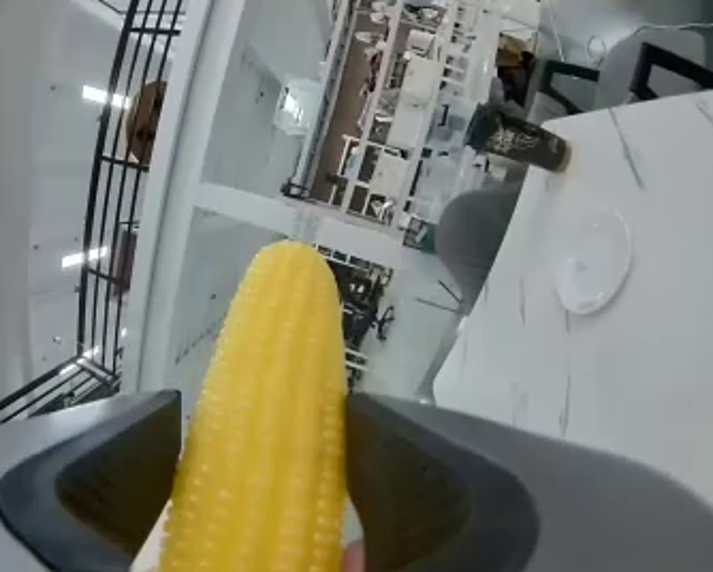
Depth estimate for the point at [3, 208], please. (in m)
~2.47 metres
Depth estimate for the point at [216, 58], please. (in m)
~2.01 metres
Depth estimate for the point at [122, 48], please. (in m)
~2.03 metres
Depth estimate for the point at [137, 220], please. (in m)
~2.71 metres
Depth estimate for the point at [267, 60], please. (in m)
~3.09 metres
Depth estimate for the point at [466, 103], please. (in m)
~2.38 metres
